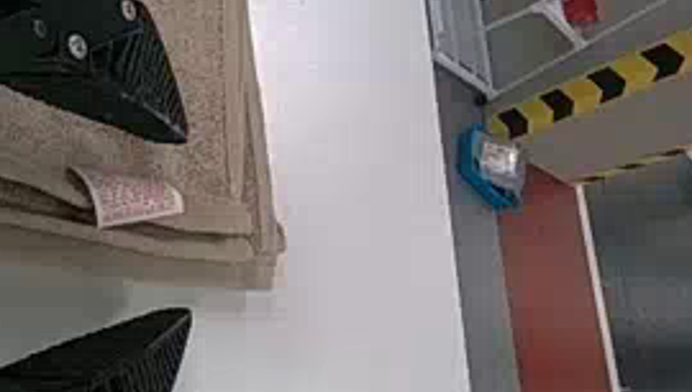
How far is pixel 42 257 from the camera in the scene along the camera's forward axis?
19.7 centimetres

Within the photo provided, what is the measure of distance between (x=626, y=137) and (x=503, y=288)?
0.84 meters

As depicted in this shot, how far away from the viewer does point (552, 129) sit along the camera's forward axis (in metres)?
2.17

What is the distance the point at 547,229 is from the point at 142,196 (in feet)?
8.06

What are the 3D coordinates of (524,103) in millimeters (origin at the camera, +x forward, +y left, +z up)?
(2110, -687, 354)

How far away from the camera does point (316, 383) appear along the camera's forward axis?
0.847ft

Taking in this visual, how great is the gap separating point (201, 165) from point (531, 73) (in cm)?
204.7

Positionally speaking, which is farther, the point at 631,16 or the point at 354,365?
the point at 631,16

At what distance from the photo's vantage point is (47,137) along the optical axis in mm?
200

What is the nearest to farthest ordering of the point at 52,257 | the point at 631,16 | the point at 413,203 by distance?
the point at 52,257 → the point at 413,203 → the point at 631,16

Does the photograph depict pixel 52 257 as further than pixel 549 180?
No

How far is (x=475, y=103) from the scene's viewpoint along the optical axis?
2214 millimetres

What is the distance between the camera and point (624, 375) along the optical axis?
2.67m

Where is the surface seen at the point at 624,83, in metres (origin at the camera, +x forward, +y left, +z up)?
(1.866, -0.961, 0.390)

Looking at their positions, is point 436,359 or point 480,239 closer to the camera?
point 436,359

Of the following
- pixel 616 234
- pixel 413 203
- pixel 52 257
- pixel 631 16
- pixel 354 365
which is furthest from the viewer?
pixel 616 234

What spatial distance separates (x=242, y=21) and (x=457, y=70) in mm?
1873

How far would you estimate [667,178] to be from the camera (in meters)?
4.46

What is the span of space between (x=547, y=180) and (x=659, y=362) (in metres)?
1.47

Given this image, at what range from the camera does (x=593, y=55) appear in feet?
6.34

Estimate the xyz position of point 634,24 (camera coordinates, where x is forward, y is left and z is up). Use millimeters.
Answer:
(1844, -982, 585)

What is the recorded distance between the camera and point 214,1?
0.887ft

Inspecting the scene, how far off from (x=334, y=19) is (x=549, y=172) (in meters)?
2.42
